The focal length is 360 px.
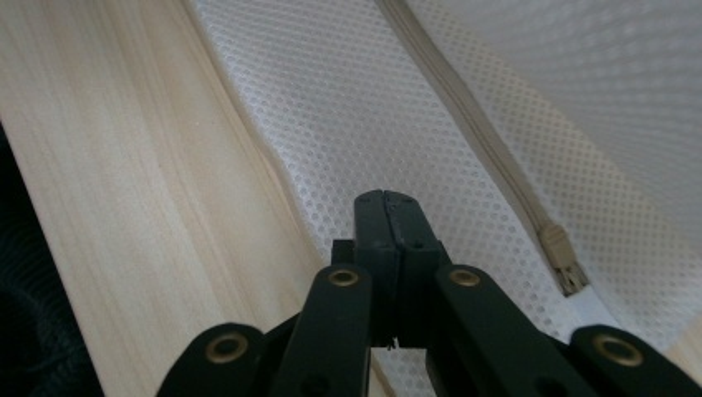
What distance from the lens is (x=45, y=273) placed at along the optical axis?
133mm

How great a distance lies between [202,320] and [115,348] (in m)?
0.030

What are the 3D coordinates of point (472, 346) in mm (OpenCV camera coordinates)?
(17, 21, 50)

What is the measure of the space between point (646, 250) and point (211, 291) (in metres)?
0.169

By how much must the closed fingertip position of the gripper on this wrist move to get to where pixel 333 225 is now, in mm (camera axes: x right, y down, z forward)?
(-15, 4, 21)

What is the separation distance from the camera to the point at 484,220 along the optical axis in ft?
0.457

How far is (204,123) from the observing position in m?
0.141

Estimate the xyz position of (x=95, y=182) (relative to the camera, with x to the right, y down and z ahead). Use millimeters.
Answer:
(-95, -6, 133)

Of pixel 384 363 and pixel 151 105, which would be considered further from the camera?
pixel 151 105

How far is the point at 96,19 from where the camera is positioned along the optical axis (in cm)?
14.9

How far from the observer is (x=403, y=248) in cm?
7.1

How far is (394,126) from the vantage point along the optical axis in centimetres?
14.6

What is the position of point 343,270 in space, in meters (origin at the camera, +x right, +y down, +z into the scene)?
(-0.001, 0.013, 0.067)

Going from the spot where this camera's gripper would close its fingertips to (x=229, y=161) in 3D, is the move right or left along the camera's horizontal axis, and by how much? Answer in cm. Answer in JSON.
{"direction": "left", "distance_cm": 5.6}

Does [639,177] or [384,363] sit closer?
[384,363]

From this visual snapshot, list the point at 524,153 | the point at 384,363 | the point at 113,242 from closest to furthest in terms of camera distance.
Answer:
the point at 384,363
the point at 113,242
the point at 524,153

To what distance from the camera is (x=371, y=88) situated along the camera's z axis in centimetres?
15.0

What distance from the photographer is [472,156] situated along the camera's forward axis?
146 millimetres

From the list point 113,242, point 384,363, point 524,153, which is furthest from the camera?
point 524,153

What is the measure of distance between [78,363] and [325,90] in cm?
13.9

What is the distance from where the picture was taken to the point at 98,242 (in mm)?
128

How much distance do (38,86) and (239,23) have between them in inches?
3.22

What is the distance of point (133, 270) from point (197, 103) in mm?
68

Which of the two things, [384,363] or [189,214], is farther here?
[189,214]

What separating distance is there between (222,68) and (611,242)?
172 millimetres

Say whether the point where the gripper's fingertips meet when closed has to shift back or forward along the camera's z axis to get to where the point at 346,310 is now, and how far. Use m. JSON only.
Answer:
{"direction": "back", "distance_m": 0.056}

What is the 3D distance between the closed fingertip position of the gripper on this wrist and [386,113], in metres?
0.055
